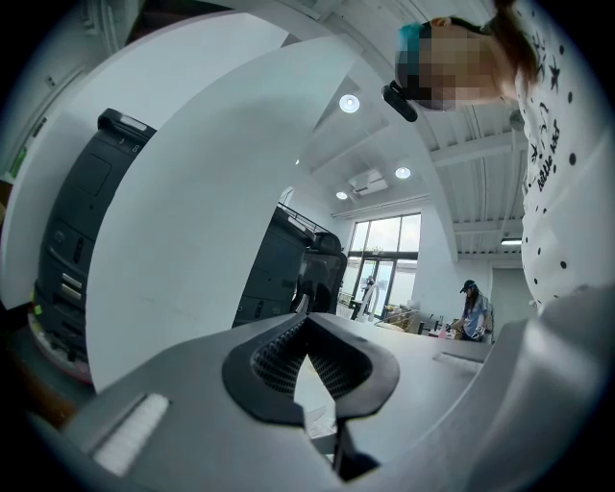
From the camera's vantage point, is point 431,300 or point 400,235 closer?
point 431,300

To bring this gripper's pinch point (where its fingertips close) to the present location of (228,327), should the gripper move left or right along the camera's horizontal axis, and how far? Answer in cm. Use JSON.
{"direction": "left", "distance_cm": 11.4}

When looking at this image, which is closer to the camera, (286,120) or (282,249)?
(286,120)

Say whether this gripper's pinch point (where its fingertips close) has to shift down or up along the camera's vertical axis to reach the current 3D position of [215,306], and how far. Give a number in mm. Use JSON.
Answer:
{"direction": "down", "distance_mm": 28}

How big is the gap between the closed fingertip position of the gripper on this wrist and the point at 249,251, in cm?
12.1

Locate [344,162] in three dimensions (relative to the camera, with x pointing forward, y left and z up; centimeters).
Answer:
(505.9, -144.6, 303.8)

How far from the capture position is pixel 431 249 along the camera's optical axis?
3.765m

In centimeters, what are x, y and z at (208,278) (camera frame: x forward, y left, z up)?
(15.5, 12.1, -4.4)

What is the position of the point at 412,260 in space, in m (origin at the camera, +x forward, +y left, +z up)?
(4.361, -3.677, -0.657)

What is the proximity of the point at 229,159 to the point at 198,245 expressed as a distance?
0.119 m

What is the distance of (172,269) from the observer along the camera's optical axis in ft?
0.432

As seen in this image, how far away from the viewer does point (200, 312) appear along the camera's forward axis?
147mm

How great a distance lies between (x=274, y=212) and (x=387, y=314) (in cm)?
483.2

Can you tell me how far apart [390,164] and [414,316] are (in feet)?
16.443

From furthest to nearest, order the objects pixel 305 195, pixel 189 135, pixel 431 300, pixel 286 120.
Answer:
1. pixel 305 195
2. pixel 431 300
3. pixel 286 120
4. pixel 189 135

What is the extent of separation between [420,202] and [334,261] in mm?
5519

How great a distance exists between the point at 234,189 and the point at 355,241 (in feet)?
22.720

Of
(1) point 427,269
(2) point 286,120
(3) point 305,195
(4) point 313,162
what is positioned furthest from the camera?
(3) point 305,195

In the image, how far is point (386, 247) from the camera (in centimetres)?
531.7

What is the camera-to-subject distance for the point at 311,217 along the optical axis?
6.856 meters

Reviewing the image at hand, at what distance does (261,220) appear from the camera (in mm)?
196

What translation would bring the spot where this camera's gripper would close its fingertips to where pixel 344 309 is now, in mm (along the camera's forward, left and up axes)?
(4807, -1370, -2430)

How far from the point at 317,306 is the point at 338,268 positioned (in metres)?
0.338

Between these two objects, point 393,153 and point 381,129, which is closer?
point 381,129

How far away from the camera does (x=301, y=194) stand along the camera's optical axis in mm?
6396

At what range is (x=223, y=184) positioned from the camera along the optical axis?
165 millimetres

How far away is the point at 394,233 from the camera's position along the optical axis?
5.235m
